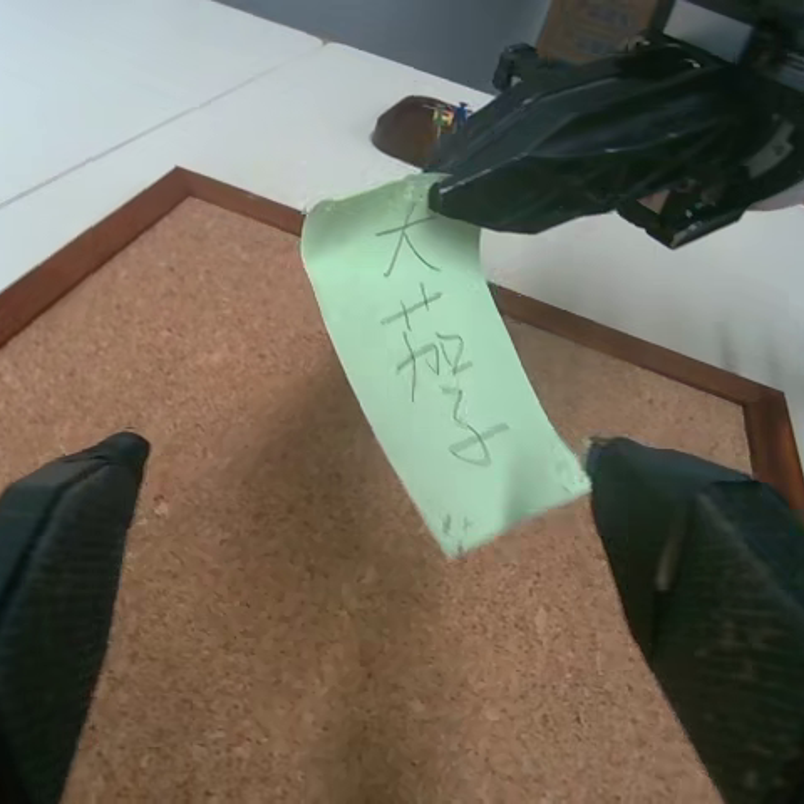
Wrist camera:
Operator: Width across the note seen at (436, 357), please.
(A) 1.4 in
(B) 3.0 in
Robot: A
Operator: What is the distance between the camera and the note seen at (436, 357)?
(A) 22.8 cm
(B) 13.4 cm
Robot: B
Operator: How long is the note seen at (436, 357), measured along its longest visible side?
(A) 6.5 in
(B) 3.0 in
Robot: B
